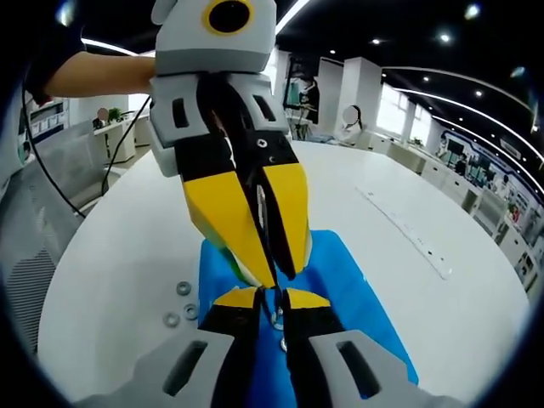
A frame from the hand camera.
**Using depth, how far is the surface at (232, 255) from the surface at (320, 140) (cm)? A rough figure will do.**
Around 224 centimeters.

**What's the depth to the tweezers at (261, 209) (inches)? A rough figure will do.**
Around 3 inches.

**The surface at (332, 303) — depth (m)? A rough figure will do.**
Around 0.15 meters.

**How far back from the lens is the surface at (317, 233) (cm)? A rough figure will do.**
Around 16 centimeters.

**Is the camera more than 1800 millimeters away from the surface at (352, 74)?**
Yes.

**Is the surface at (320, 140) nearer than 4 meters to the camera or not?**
Yes.

